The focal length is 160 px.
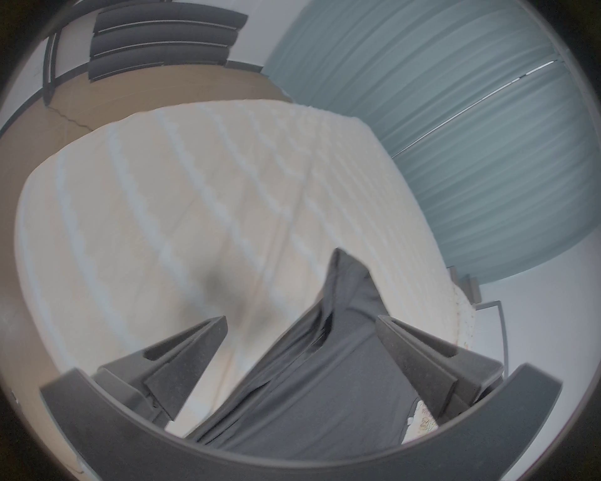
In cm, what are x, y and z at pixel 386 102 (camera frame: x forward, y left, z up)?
(95.2, -69.9, 110.6)

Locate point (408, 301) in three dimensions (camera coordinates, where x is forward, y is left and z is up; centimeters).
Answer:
(39.1, -30.9, -17.2)

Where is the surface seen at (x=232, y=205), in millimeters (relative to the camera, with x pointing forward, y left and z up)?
(188, 82, 43)

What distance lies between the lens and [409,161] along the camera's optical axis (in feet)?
3.68

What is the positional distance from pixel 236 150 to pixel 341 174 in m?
0.26

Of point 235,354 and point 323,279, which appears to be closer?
point 235,354

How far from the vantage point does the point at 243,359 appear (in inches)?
5.40

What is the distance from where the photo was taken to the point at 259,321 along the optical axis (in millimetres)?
162

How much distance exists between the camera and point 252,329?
0.15 metres

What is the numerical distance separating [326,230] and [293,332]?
6.59 inches

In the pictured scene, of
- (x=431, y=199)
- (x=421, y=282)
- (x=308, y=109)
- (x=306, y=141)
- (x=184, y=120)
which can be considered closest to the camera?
(x=184, y=120)

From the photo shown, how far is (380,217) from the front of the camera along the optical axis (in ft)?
1.43

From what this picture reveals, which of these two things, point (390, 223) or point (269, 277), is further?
point (390, 223)

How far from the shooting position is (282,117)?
0.32 m

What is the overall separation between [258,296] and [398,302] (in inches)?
14.04

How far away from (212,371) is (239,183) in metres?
0.22

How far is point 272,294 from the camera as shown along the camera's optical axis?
18.1cm

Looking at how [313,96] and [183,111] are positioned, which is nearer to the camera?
[183,111]

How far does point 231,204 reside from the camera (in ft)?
0.61

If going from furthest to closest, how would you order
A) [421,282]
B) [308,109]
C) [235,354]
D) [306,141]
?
[421,282] > [308,109] > [306,141] > [235,354]

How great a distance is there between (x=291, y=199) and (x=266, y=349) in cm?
20.4

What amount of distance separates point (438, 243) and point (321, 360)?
177.8 cm

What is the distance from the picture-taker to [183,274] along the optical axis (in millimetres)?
134
